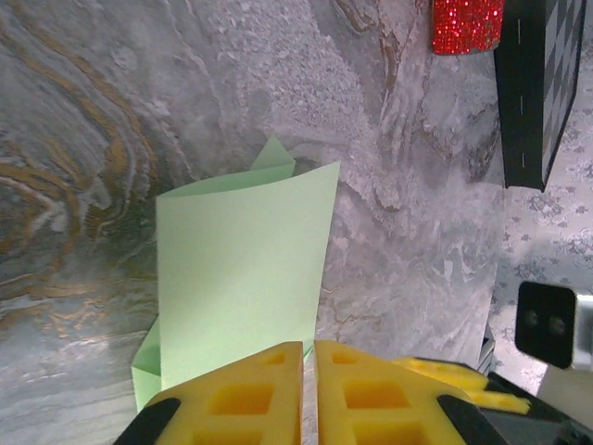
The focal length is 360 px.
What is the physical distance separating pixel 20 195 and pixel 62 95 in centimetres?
2.6

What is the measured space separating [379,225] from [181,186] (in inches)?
5.56

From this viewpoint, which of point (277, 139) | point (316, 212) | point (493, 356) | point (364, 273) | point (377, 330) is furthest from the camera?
point (493, 356)

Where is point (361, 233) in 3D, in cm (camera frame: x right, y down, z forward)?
(3.6, 0.6, 21.4)

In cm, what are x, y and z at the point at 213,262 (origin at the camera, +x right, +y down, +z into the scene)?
(-3.3, 1.5, 13.6)

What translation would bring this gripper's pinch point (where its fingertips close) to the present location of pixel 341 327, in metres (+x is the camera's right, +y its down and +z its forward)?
(0.023, 0.028, 0.125)

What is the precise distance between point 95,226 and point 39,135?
2.7 cm

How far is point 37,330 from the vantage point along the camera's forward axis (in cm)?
9.5

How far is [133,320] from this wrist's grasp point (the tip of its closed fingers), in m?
0.060

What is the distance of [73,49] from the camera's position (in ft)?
0.294

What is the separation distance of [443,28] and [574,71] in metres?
0.366

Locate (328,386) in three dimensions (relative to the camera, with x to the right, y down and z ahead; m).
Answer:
(0.005, 0.030, 0.067)

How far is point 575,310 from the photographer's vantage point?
0.577 feet

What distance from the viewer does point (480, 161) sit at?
0.368m

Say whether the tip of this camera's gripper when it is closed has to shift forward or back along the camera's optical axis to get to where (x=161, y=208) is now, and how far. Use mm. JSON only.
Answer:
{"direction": "forward", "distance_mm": 21}

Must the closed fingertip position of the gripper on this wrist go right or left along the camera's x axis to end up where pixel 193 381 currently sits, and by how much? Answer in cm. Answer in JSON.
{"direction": "left", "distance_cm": 2.2}

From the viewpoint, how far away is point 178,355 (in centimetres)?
13.3

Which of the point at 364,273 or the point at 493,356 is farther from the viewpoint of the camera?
the point at 493,356

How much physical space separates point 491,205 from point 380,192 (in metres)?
0.281

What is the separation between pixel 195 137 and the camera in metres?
0.120

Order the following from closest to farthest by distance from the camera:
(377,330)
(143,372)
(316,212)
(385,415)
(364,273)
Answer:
(385,415) → (143,372) → (316,212) → (364,273) → (377,330)

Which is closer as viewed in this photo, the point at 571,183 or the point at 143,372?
the point at 143,372

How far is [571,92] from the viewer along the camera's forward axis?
0.474 meters

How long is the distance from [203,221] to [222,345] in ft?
0.183

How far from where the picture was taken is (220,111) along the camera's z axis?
12.5 centimetres

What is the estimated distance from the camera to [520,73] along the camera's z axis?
33.6cm

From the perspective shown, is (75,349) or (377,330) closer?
(75,349)
